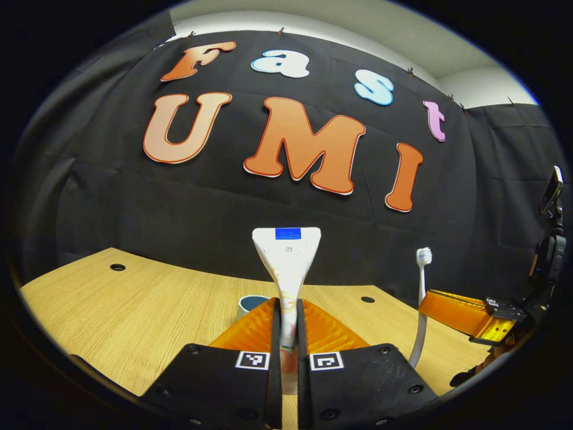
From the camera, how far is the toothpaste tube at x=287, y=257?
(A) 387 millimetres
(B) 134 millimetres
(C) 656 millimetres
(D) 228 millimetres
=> B
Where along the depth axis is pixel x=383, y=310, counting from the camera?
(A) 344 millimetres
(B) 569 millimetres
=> B
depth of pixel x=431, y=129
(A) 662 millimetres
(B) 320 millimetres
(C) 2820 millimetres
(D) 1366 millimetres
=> A
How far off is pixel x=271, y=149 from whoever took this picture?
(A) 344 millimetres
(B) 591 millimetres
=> B
